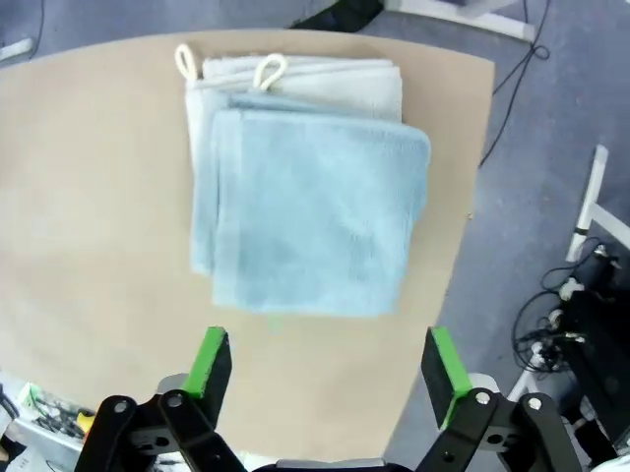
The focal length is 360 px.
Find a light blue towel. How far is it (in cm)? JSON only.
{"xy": [305, 226], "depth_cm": 26.6}
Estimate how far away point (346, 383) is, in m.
0.427
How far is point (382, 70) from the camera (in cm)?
24.1
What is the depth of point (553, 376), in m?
1.516
